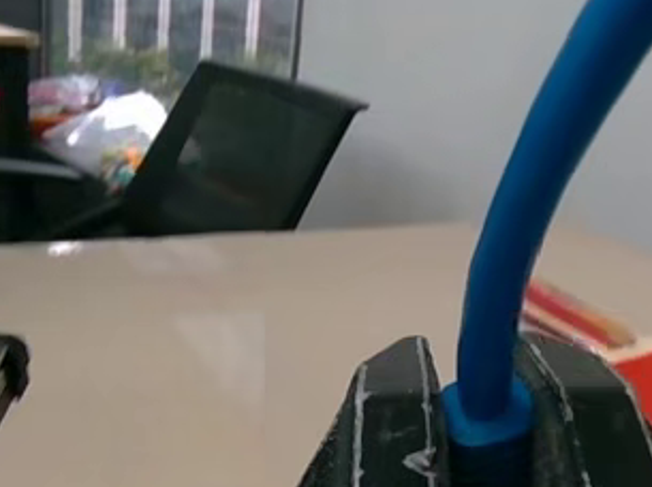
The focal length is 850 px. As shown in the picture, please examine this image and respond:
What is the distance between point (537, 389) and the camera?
7.9cm

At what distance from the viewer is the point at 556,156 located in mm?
65

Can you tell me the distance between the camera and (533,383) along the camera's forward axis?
0.264 ft

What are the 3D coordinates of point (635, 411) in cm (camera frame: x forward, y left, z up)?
(7.4, -2.8, -1.5)

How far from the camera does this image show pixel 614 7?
61mm

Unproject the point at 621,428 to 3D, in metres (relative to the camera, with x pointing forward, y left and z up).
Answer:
(0.072, -0.026, -0.016)

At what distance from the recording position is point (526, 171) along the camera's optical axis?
0.066 m

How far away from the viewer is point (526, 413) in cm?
7.9

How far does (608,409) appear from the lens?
7.4 centimetres

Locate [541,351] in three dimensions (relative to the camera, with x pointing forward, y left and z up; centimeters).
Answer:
(8.6, -2.2, -1.1)

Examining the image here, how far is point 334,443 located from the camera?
0.075 metres

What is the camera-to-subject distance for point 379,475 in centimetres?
6.7
